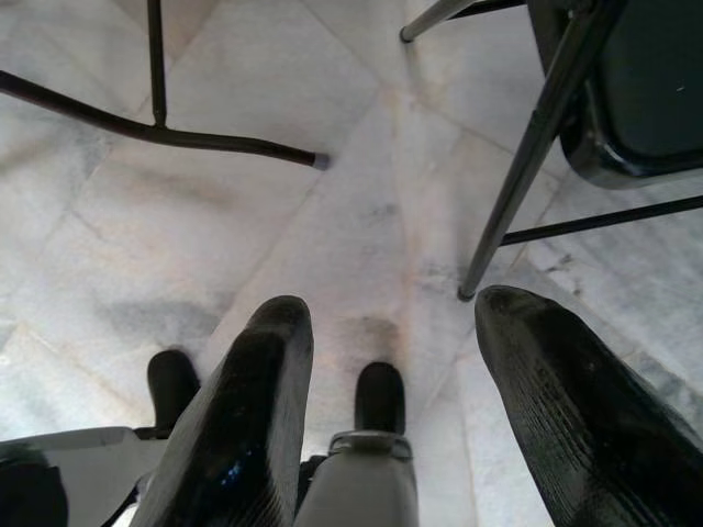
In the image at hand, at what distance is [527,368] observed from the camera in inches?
2.98

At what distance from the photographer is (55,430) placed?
67.1cm

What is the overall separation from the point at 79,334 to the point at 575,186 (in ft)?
2.617

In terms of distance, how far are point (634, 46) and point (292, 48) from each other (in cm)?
57.5

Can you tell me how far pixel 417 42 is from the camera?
28.31 inches

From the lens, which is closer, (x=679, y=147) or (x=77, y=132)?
(x=679, y=147)

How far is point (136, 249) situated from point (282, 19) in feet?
1.484

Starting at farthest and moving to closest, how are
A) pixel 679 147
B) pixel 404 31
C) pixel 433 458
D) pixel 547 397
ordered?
1. pixel 404 31
2. pixel 433 458
3. pixel 679 147
4. pixel 547 397

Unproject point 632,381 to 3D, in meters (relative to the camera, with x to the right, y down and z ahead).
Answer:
(0.039, 0.017, 0.062)

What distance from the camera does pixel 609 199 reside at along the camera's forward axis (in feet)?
2.196

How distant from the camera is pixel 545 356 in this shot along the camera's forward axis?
7.1cm

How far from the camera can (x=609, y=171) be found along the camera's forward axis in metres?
0.290

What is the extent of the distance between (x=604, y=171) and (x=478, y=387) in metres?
0.422

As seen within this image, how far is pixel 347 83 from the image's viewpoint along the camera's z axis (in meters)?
0.717

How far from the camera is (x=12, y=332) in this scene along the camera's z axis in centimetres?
69.8

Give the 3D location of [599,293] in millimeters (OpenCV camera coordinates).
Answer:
(363, 46, 654)

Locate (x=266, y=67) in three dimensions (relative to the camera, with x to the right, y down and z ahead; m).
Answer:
(-0.143, -0.324, 0.732)

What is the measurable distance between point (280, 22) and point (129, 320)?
1.790ft

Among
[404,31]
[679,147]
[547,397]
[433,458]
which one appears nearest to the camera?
[547,397]

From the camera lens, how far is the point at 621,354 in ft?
2.103

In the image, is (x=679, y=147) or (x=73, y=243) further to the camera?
(x=73, y=243)

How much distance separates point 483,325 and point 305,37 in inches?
29.63
